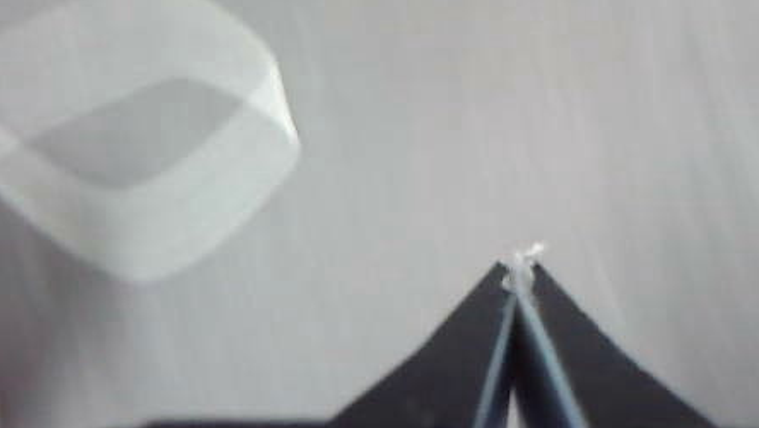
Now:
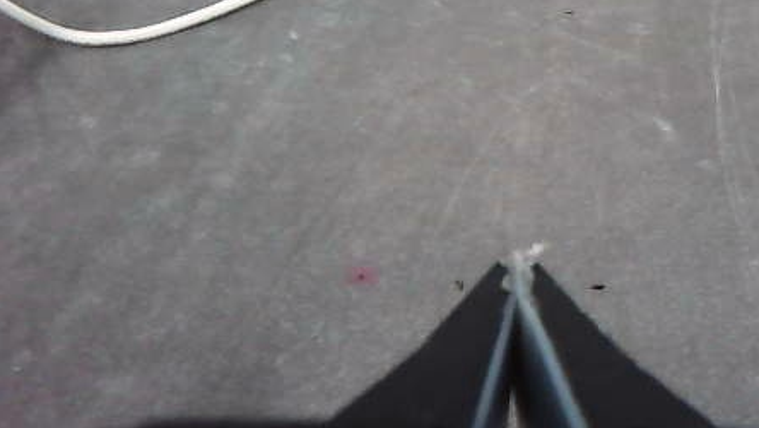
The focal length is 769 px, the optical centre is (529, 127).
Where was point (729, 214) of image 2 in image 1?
hidden
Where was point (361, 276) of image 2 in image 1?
out of view
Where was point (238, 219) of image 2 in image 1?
hidden
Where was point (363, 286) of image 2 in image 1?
out of view
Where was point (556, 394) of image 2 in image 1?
on the gripper
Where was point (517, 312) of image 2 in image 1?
on the gripper
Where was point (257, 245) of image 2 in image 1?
out of view
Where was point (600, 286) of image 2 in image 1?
out of view
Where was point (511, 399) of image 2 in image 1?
on the gripper
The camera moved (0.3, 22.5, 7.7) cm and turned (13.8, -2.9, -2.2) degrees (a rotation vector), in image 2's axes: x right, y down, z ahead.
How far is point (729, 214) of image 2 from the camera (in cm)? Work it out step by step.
Match in image 1: hidden, so can't triangulate
Depth: about 33.5 cm
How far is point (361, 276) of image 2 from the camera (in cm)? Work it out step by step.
Match in image 1: out of view, so can't triangulate
Depth: about 28.9 cm
